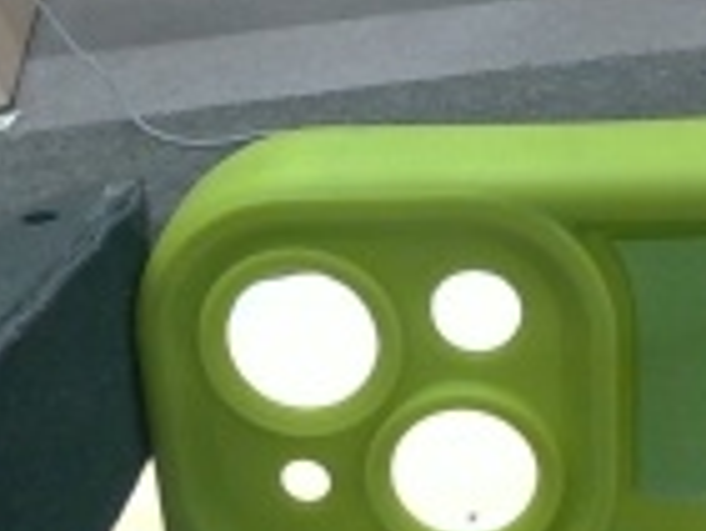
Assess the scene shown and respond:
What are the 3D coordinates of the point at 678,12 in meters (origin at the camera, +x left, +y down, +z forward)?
(-0.514, -0.398, 1.642)

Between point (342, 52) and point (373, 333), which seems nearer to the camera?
point (373, 333)

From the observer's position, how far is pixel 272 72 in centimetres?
166.3

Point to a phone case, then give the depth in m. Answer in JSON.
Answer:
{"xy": [598, 443], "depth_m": 0.088}

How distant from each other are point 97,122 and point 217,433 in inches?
62.59

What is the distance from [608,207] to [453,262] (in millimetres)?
13

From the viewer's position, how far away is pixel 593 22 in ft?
5.41

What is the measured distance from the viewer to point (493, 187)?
0.275ft

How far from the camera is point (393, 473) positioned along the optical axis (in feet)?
0.30

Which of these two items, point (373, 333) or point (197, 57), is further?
point (197, 57)

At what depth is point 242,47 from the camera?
172.9cm

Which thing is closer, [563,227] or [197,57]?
[563,227]

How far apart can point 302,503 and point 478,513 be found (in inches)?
0.58

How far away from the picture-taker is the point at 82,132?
63.37 inches

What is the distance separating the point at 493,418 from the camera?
0.290 feet

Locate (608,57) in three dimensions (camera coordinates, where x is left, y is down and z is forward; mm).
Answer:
(-383, -310, 1575)

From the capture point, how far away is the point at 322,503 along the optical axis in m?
0.09
